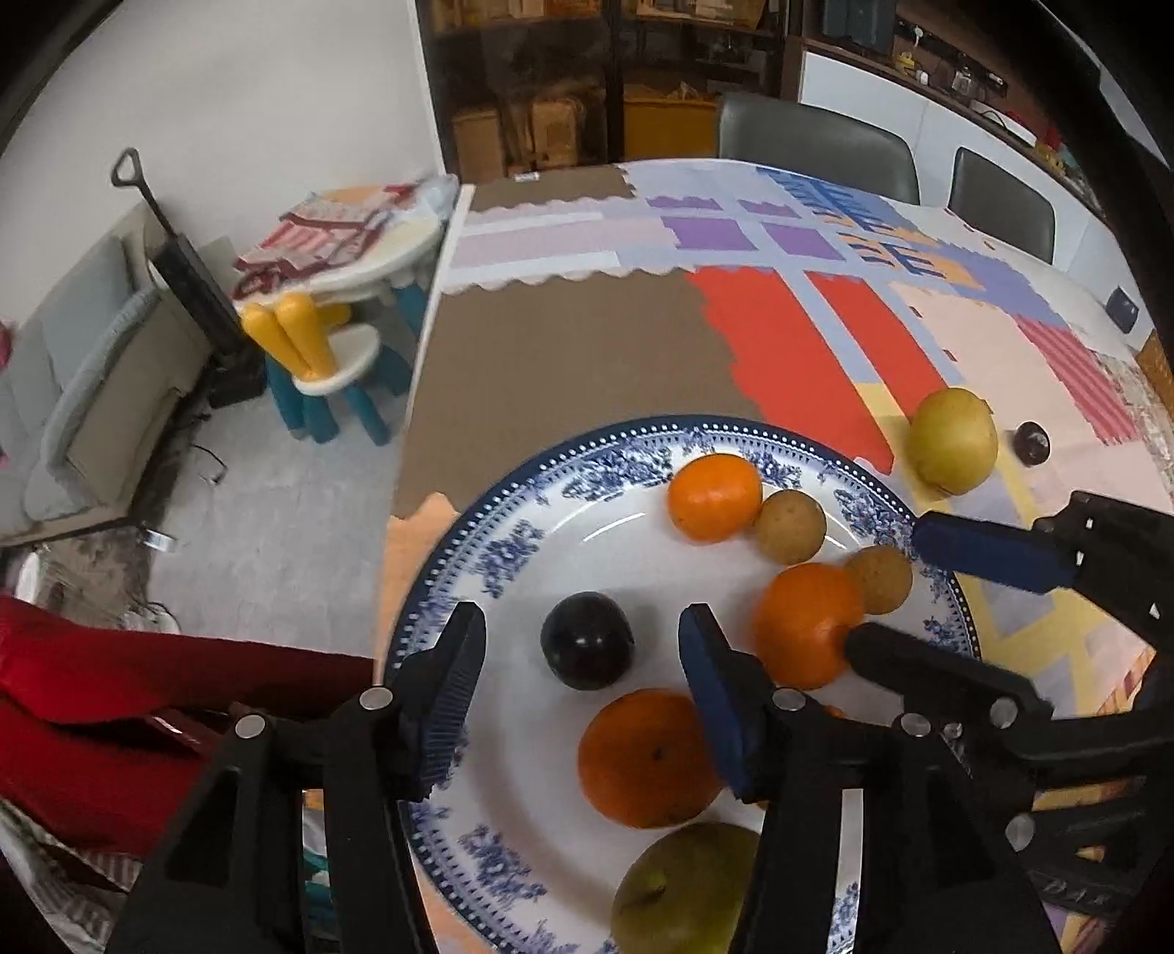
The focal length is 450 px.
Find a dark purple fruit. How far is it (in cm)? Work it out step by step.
Pixel: (588, 643)
Edge pixels: (565, 598), (608, 685)
Size in pixels = √((608 - 565)² + (685 - 598)²) = 97 px
Actual size ≈ 2.8 cm
Depth = focal length · actual size / size in pixels = 450 · 2.8 / 97 = 13.0 cm
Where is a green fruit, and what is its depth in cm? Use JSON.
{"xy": [674, 875], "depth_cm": 7.5}
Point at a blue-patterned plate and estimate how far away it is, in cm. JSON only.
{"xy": [507, 839], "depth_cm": 10.4}
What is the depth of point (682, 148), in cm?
82.9
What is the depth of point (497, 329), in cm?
24.1
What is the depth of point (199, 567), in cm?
95.1
